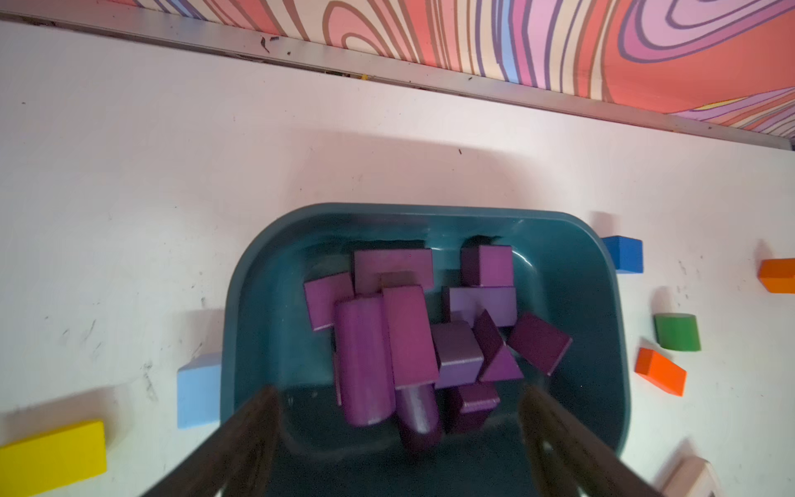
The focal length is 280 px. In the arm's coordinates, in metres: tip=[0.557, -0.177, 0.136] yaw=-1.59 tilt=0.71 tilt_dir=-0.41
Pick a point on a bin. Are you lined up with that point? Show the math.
Bin: pixel (257, 300)
Where the gripper would land, going straight down: (366, 365)
Error right in the image ≈ -0.058 m
Error up in the image ≈ 0.031 m
Image right, in the arm's axes = (cos(yaw), sin(yaw)) = (cos(-1.59), sin(-1.59)) = (-0.019, -1.000)
Image up, in the arm's axes = (-sin(yaw), cos(yaw)) = (1.000, -0.019)
Move = error right × image right + error up × image up = -0.058 × (-0.019, -1.000) + 0.031 × (1.000, -0.019) = (0.032, 0.057) m
New position = tip + move = (0.557, -0.177) + (0.032, 0.057) = (0.589, -0.120) m
Distance to move = √(0.032² + 0.057²) = 0.065 m
Lined up (within 0.02 m)? 0.065 ≥ 0.02, so no
